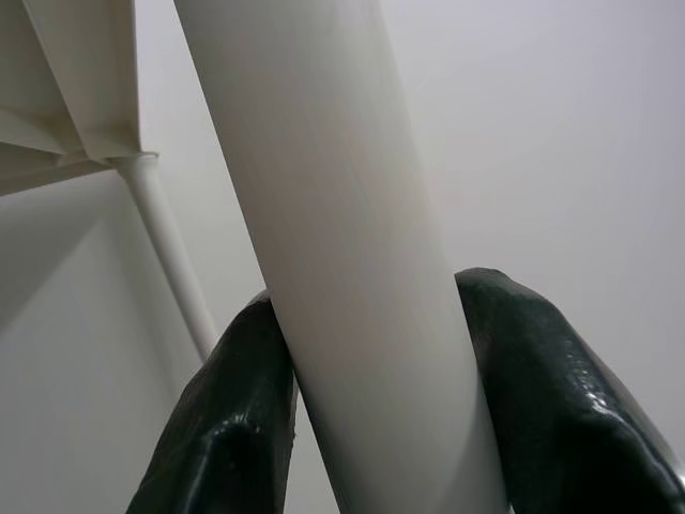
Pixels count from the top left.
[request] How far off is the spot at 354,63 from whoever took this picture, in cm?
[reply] 6.2
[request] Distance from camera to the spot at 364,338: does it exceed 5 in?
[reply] No.
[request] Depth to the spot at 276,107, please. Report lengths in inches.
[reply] 2.4
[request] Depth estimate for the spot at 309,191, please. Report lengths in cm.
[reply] 6.2
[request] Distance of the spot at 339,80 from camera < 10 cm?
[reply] Yes.
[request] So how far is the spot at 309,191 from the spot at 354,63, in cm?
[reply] 2.0
